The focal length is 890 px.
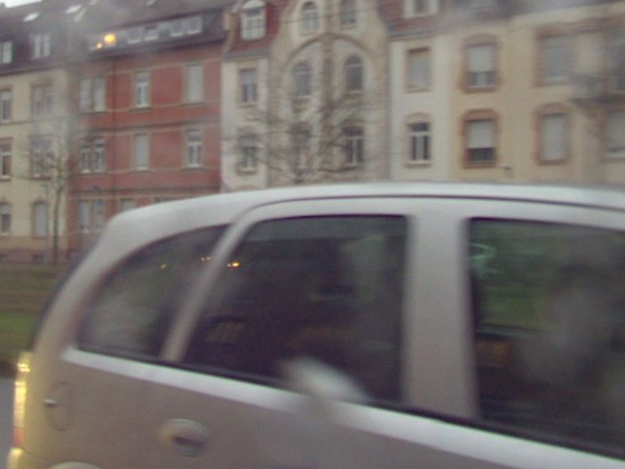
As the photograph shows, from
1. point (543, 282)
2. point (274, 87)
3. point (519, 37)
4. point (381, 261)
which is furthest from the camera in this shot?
point (274, 87)

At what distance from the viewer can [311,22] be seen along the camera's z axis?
44.5 metres

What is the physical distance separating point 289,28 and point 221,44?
4.10 meters

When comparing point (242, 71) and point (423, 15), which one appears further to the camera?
point (242, 71)

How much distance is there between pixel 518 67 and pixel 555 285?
3890cm

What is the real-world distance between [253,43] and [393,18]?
24.5 ft

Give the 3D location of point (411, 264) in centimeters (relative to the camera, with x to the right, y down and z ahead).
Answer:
(24, 7, 226)

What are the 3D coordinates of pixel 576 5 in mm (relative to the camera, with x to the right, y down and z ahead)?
(10602, -9138, 38418)

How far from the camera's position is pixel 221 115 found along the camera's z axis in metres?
46.6

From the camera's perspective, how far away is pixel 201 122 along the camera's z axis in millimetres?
47492

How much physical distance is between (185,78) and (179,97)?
1.05 meters

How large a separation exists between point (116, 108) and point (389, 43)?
54.7ft

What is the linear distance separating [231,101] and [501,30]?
13.9 meters

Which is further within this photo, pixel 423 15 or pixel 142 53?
pixel 142 53

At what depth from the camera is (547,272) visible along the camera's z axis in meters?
2.12

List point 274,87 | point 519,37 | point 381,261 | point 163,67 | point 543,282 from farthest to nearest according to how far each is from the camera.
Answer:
point 163,67, point 274,87, point 519,37, point 381,261, point 543,282

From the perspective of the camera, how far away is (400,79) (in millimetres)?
42126

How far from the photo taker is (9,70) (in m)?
53.9

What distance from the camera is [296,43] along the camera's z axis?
1749 inches

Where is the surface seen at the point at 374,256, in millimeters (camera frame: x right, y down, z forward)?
(154, 54, 2386)

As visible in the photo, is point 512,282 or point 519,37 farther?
point 519,37

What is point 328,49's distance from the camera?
43677mm

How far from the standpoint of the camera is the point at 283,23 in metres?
44.8
